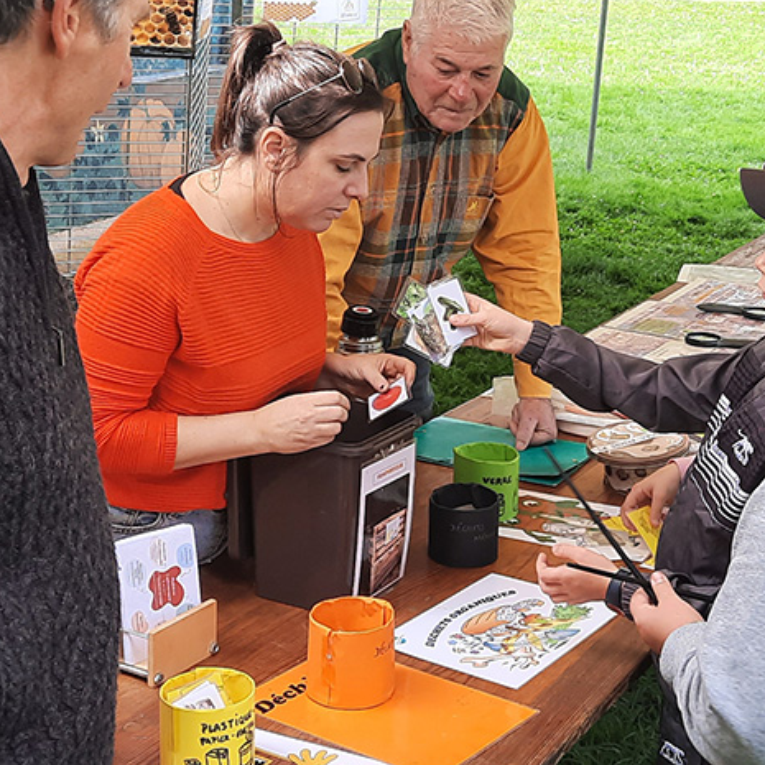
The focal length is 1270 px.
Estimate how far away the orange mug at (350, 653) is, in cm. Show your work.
Edge pixels: (350, 596), (350, 711)
True span across the view ≈ 15.7 cm
Span in the image = 711 - 596 = 115 px
Distance from the camera = focal length · true span / span in the image = 1270 · 15.7 / 115 = 173.4 cm
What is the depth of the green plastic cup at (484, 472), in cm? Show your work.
Edge pixels: (501, 442), (501, 522)
True span across the view ≈ 15.0 cm
Span in the image = 522 - 442 = 80 px
Distance from the camera = focal length · true span / span in the image = 1270 · 15.0 / 80 = 238.1 cm
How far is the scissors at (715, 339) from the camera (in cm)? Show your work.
Edge pixels: (684, 337), (750, 343)
True span across the view ≈ 18.4 cm
Span in the image = √((750 - 684)² + (343 - 337)²) = 66 px
Distance from the camera = focal length · true span / span in the image = 1270 · 18.4 / 66 = 354.1 cm
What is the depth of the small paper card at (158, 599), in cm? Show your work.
Edge pixels: (138, 534), (144, 675)
True span across the view ≈ 20.2 cm
Span in the image = √((144 - 138)² + (675 - 534)²) = 141 px
Distance from the camera = focal length · true span / span in the image = 1270 · 20.2 / 141 = 181.9 cm
